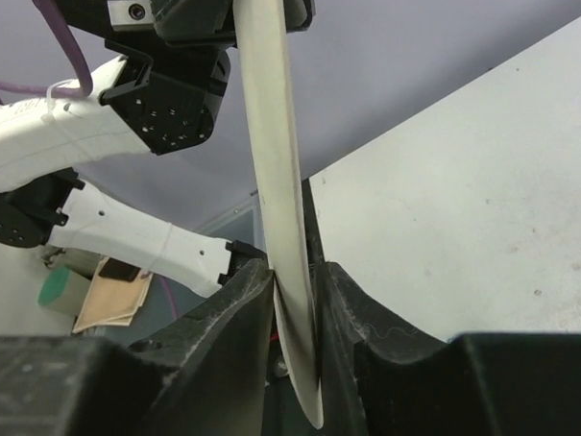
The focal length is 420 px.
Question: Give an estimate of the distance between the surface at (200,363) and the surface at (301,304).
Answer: 2.6 inches

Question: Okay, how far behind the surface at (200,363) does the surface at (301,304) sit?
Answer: 2.6 inches

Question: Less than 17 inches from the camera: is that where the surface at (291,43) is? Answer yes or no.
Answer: No

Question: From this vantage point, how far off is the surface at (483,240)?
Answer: 19.8 inches

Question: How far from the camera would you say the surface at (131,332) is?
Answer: 33.2 inches

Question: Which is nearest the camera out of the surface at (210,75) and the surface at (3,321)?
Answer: The surface at (210,75)

